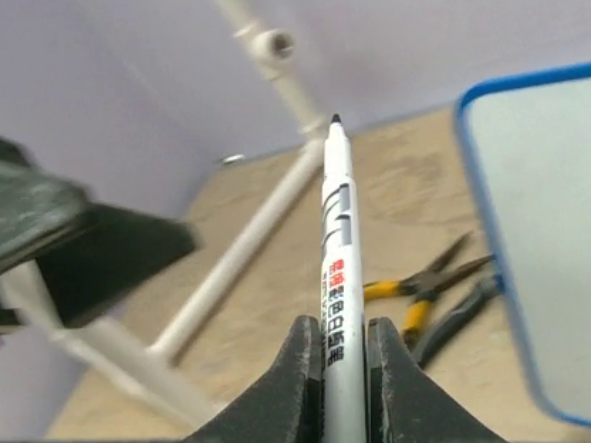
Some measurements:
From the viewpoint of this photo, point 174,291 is 80.1 cm away.
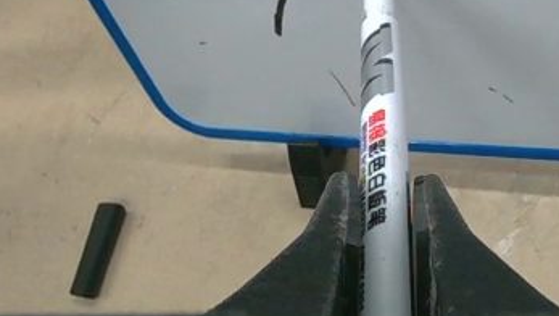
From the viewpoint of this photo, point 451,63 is 22.2 cm away.
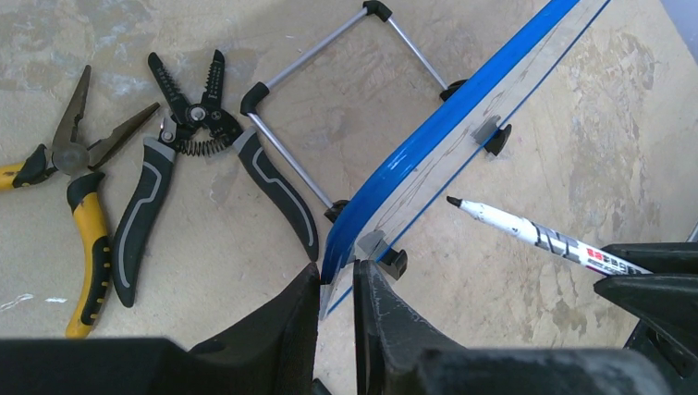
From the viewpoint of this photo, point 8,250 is 23.2 cm away.
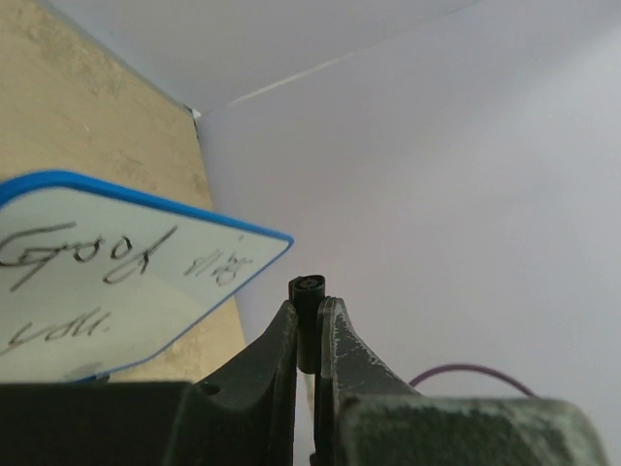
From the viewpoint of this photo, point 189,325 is 44.2 cm away.
